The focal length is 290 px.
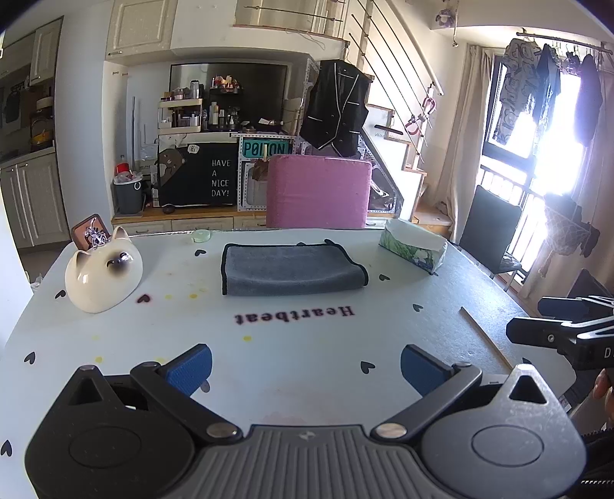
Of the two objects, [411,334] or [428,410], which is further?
[411,334]

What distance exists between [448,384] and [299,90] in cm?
212.8

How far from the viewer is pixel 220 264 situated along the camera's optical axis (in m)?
0.591

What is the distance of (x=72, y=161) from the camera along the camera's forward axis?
4.842ft

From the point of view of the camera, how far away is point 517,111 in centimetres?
132.7

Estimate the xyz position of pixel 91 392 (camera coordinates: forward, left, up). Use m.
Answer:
(0.072, 0.074, -0.038)

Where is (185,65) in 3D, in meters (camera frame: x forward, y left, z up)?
(1.482, 0.863, 1.531)

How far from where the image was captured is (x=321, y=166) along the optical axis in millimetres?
1795

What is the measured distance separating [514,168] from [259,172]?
2.286 metres

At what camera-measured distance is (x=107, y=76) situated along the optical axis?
1229 mm

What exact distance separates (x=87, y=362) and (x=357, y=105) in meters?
2.060

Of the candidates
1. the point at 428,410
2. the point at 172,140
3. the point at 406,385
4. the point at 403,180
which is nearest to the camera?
the point at 428,410

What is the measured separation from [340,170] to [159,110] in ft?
4.523

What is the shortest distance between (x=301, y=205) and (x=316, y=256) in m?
1.310

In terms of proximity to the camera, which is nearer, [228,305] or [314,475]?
[314,475]

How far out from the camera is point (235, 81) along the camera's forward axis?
5.312ft

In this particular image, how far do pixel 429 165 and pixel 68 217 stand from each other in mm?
3477

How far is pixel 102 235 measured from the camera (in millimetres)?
416

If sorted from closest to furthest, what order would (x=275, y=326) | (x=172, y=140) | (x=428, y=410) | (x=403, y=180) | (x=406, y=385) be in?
(x=428, y=410), (x=406, y=385), (x=275, y=326), (x=172, y=140), (x=403, y=180)

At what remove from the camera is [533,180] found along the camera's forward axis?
1.847 metres

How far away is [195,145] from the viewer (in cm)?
170.9

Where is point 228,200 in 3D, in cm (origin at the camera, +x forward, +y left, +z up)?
(200.3, 57.1, 58.9)

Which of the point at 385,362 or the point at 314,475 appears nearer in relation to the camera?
the point at 314,475
